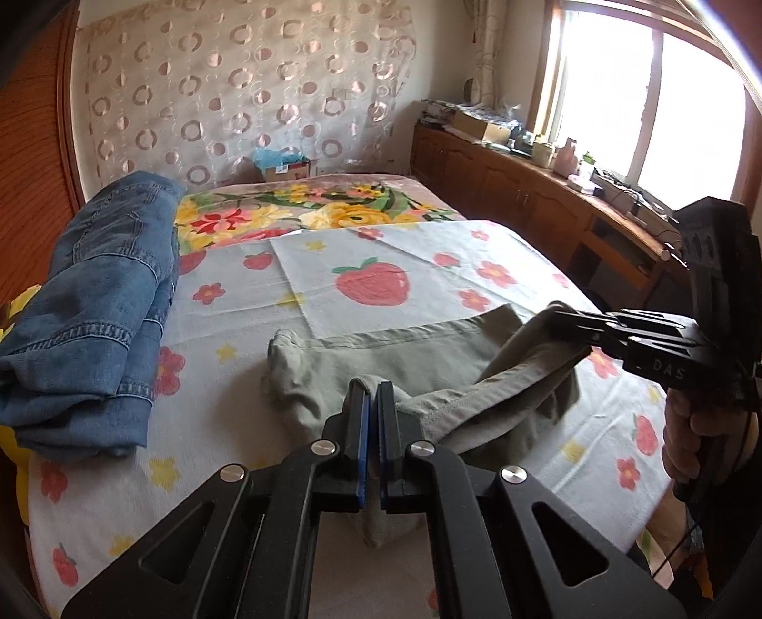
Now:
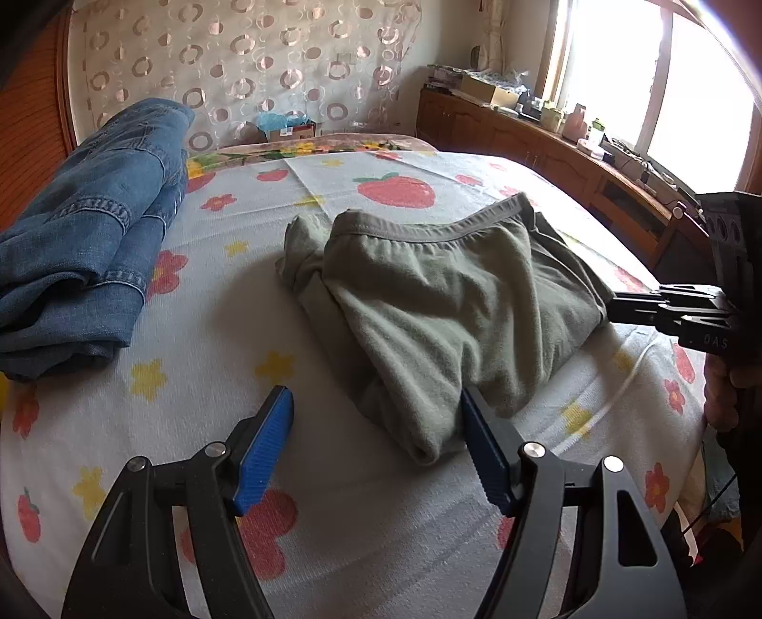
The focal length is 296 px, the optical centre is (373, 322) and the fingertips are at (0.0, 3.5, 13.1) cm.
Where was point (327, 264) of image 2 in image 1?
[304, 390]
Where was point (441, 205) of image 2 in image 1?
[413, 300]
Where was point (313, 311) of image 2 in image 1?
[291, 433]
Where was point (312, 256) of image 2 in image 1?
[291, 383]
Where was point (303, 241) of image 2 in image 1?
[282, 370]
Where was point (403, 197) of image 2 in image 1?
[378, 292]
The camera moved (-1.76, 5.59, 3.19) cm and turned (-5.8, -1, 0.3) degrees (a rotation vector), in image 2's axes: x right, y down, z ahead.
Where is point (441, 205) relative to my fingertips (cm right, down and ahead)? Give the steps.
Same point in image 1: (413, 300)
Lens distortion: too large to triangulate
Estimated depth ≈ 25.4 cm
Right of the camera ≈ 6.2 cm
Down from the camera ≈ -10.8 cm
From the fingertips = (right, down, depth) − fingertips = (6.2, -10.8, 25.4) − (0.0, 3.5, 13.1) = (6.2, -14.3, 12.3) cm
Is that point where the fingertips would close? no
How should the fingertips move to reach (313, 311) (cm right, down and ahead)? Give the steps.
Same point in image 1: (291, 433)
Lens distortion: too large to triangulate
Estimated depth ≈ 14.3 cm
Right of the camera = (x − centre x) × depth / focal length = (313 − 373) × 14.3 / 296 = -2.9 cm
Down from the camera = (y − centre y) × depth / focal length = (311 − 322) × 14.3 / 296 = -0.5 cm
From the fingertips = (right, down, depth) − fingertips = (-2.9, -0.5, 14.3) − (0.0, 3.5, 13.1) = (-2.9, -4.0, 1.2) cm
Is that point where the fingertips would close? no
